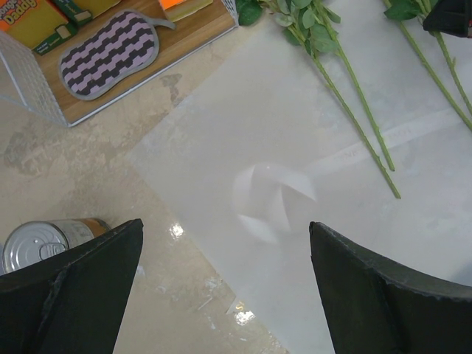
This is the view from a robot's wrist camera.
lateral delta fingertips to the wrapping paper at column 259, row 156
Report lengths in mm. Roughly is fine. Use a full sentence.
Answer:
The side offset from the fingertips to the wrapping paper at column 259, row 156 works out to 37 millimeters right.
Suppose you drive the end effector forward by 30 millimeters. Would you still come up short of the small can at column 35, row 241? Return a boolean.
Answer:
True
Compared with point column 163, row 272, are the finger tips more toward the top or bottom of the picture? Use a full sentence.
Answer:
The finger tips are closer to the top edge than point column 163, row 272.
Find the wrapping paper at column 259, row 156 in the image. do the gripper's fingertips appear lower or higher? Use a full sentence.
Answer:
In the image, the gripper's fingertips appear lower than the wrapping paper at column 259, row 156.
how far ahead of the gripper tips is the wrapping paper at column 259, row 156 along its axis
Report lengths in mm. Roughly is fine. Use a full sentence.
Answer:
Along the gripper's pointing direction, the wrapping paper at column 259, row 156 lies ahead of the fingertips by 216 millimeters.
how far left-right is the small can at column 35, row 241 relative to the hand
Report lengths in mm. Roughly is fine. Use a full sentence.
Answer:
Compared with the fingertips, the small can at column 35, row 241 sits off to the side by 217 millimeters left.
